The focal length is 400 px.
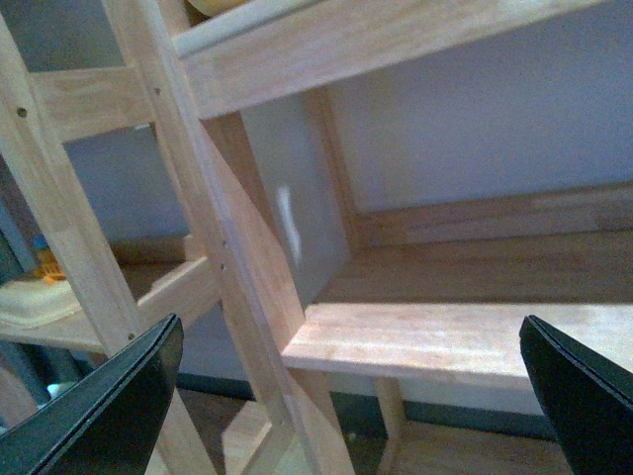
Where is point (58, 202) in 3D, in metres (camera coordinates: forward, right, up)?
(0.510, -0.337, 0.052)

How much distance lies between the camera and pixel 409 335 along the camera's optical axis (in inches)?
16.21

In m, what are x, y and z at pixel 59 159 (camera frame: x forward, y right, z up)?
(0.515, -0.339, 0.108)

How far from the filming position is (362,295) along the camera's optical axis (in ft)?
1.70

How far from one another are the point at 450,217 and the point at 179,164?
1.509 feet

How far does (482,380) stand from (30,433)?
0.35 meters

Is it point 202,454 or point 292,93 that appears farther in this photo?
point 202,454

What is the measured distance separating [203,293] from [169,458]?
279mm

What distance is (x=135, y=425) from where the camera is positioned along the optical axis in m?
0.08

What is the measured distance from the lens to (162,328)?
9.3 centimetres

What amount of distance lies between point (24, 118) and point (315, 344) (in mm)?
451

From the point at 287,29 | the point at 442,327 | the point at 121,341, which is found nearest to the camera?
the point at 287,29

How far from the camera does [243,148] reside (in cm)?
39.7

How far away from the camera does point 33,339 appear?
27.45 inches

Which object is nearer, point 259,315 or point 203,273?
point 259,315

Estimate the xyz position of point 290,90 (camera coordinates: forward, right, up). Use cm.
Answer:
(29.7, -2.0, 11.5)

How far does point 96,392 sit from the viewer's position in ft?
0.24

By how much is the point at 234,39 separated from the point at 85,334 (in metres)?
0.54

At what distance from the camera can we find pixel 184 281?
69.4 cm

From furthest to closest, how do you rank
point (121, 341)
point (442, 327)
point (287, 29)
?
point (121, 341), point (442, 327), point (287, 29)

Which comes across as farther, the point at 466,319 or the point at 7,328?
the point at 7,328

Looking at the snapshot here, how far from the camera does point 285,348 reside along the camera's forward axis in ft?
1.47

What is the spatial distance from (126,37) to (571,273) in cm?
70.0
